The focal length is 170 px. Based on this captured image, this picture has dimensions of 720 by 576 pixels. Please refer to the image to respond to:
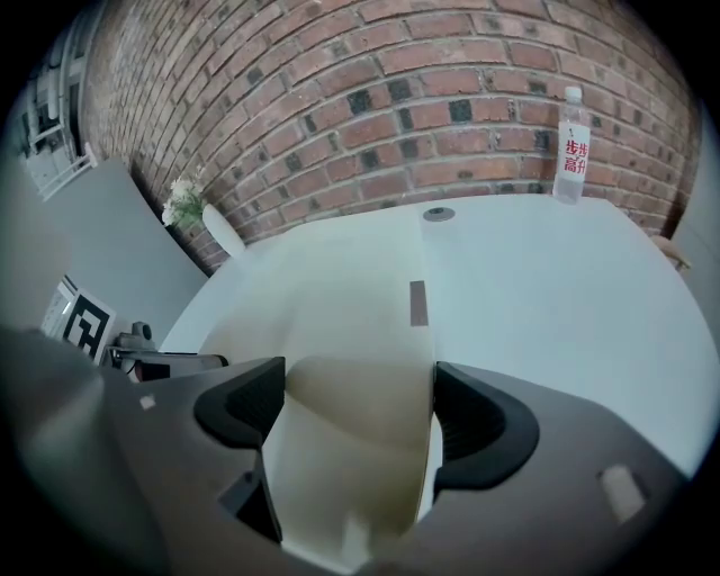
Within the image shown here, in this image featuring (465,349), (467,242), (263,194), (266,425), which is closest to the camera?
(266,425)

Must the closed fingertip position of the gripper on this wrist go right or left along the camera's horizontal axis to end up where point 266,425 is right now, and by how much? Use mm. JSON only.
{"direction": "left", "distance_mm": 43}

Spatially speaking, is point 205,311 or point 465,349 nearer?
point 465,349

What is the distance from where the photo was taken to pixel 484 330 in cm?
14.8

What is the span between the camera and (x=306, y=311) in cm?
13.1

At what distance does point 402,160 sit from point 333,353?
372mm

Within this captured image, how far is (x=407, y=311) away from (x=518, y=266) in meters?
0.189

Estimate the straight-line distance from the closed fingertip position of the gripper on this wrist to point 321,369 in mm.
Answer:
19

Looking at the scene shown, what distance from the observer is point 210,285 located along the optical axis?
1.505 feet

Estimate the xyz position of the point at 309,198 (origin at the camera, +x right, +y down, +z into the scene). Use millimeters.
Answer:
(-132, -224, 409)

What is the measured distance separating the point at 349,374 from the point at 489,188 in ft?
1.431

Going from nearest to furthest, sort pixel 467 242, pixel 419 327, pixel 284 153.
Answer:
pixel 419 327, pixel 467 242, pixel 284 153

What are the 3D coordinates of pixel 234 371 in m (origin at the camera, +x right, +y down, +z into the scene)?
(-0.059, 0.041, 0.064)

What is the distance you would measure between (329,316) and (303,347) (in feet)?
0.094

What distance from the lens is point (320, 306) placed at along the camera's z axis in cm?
13.0

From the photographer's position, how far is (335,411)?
0.263 feet

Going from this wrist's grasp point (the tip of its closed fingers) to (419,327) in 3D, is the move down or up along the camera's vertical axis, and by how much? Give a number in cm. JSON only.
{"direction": "up", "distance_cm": 2.4}

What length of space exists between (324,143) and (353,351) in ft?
1.318

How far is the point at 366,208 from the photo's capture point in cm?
40.2

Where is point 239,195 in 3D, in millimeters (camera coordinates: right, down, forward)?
(-377, -277, 428)

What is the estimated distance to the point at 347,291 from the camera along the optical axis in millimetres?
133

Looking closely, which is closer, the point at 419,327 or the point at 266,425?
the point at 266,425

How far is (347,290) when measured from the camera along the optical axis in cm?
13.4

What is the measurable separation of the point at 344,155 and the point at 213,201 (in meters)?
0.513

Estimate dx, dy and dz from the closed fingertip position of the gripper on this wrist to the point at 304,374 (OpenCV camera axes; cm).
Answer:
(-2.9, 0.5, -0.7)

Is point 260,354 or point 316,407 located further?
point 260,354

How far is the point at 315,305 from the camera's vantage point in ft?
0.432
